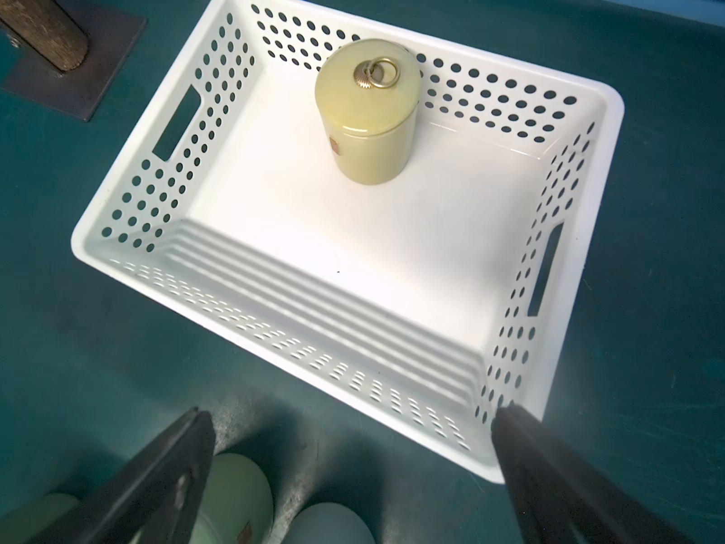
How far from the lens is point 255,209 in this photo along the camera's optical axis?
301mm

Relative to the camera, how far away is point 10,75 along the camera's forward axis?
34.3 cm

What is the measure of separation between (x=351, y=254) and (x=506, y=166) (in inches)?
6.67

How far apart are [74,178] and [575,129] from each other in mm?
494

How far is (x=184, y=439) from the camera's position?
81 millimetres

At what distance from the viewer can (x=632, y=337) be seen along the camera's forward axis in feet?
0.88

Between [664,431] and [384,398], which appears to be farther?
[664,431]

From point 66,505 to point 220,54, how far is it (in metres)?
0.39

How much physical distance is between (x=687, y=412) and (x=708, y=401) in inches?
0.73

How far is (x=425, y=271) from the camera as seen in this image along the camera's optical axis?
0.28 m

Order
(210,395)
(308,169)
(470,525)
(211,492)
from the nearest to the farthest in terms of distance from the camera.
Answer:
(211,492)
(470,525)
(210,395)
(308,169)

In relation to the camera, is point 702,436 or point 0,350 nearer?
point 702,436

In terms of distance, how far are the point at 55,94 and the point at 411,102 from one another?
1.393 feet

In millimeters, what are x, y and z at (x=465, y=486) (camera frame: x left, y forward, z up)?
(-81, 255, -160)

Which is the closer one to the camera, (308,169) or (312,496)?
(312,496)

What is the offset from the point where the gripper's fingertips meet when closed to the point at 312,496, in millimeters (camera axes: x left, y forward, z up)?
(38, 160, -126)

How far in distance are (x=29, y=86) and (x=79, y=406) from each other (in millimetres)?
359

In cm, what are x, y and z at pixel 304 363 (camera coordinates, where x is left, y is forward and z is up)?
(3.9, 20.5, -5.7)

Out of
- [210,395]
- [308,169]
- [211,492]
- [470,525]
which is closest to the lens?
[211,492]

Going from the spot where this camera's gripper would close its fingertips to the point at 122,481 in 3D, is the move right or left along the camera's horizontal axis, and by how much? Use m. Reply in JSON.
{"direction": "left", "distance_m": 0.047}

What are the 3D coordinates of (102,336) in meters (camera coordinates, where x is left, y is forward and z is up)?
(0.253, 0.284, -0.058)

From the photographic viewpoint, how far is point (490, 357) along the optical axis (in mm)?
260

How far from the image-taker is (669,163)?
0.29 meters

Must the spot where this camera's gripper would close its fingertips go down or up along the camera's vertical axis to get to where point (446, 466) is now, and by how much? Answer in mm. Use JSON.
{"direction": "down", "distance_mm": 100}

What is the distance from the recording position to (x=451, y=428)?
8.46 inches

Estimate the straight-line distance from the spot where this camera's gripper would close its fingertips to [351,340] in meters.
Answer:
0.18

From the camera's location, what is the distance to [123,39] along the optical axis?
13.61 inches
